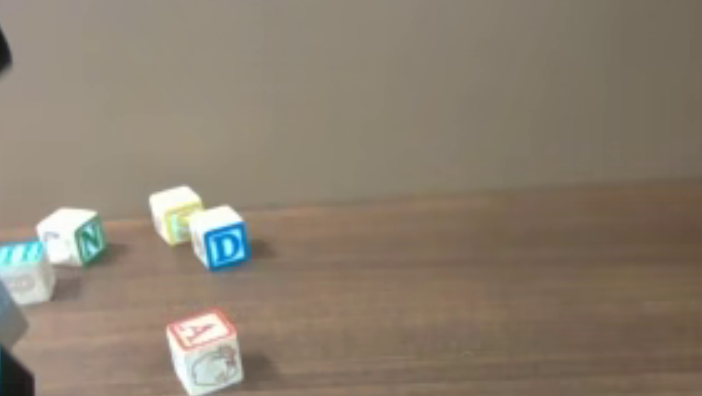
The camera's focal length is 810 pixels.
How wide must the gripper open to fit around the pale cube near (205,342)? I'd put it at 3.4 centimetres.
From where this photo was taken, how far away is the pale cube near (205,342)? About 41.9 centimetres.
